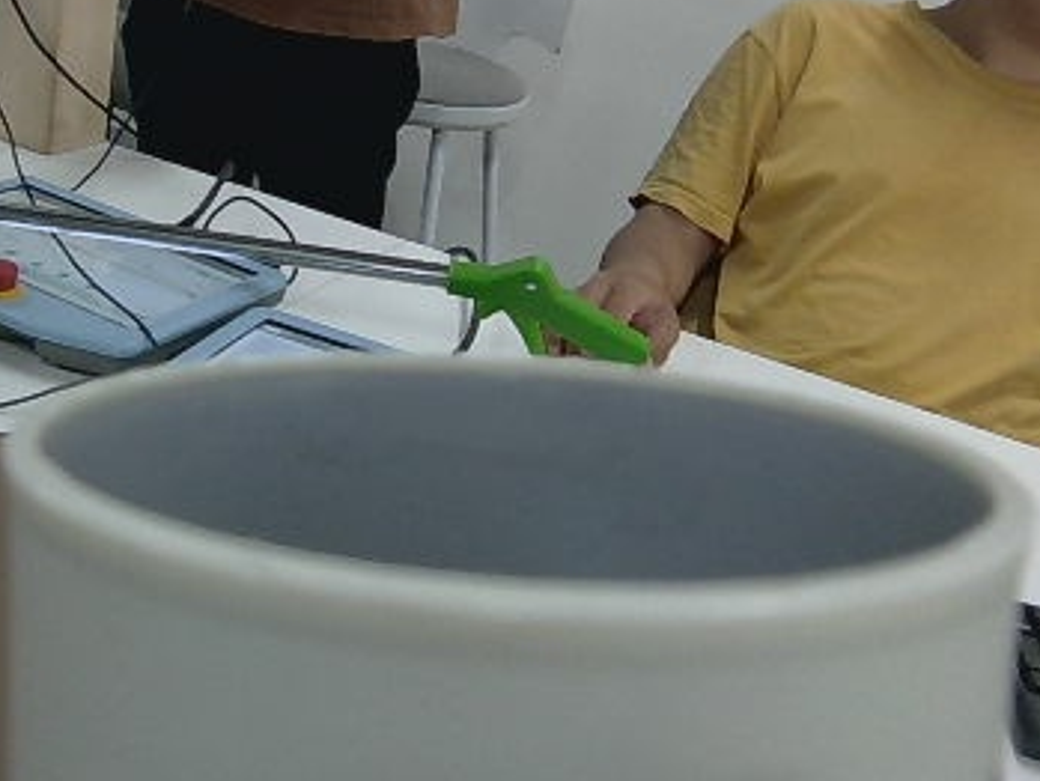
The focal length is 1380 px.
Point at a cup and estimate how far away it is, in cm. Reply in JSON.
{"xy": [406, 654], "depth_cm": 9.3}
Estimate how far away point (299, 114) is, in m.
1.719
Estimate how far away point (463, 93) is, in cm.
212.5
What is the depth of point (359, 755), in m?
0.096
